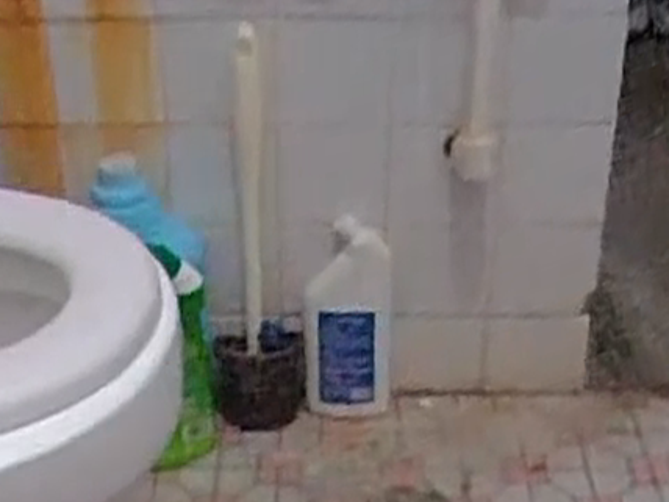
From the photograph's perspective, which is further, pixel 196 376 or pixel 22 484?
pixel 196 376

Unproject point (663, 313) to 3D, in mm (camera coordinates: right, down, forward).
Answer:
(386, 74, 1469)

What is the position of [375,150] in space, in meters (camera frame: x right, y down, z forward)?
(0.041, -0.100, 1.230)

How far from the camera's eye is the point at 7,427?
0.652 metres

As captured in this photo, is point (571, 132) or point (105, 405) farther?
point (571, 132)

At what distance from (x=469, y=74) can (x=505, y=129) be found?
0.072 metres

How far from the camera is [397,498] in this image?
4.012 feet

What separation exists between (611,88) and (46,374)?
77.4 centimetres

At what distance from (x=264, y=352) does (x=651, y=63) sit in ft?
5.269

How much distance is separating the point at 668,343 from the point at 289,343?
45.5cm

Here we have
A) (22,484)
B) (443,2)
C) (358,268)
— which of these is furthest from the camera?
(358,268)

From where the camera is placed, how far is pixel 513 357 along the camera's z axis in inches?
54.10

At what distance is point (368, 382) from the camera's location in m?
1.338

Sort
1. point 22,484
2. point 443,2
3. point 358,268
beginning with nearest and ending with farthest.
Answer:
point 22,484 < point 443,2 < point 358,268

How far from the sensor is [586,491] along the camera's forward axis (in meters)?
1.242

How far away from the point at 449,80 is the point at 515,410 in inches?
15.01

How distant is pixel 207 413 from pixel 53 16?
43.3 cm

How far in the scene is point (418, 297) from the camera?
1.323m

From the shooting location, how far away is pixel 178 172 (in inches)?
48.24

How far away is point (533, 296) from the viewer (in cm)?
135.2

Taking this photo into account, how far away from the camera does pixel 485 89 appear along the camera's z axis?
122.6 cm

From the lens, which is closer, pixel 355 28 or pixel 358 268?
pixel 355 28

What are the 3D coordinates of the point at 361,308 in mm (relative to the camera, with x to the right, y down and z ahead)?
(29, 62, 1314)
